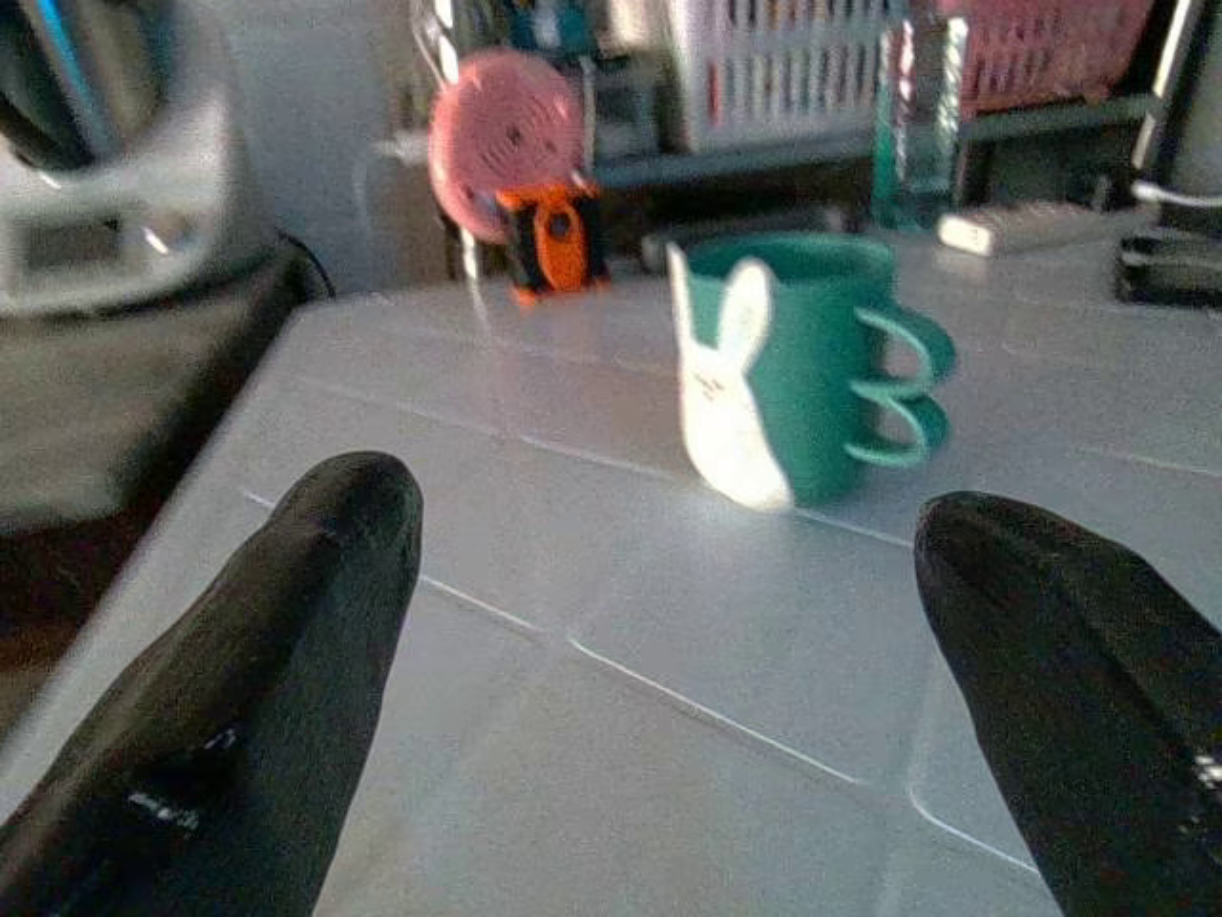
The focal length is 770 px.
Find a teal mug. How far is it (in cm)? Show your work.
Position in the image: (787, 316)
Edges: (680, 379), (954, 357)
Apparent size = sqrt((954 - 680)^2 + (379 - 357)^2) = 275 px
True size: about 9.7 cm
Distance = focal length * true size / apparent size = 770 * 9.7 / 275 = 27.2 cm
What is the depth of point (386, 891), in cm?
17.8
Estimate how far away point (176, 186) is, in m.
0.691
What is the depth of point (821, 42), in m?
0.665
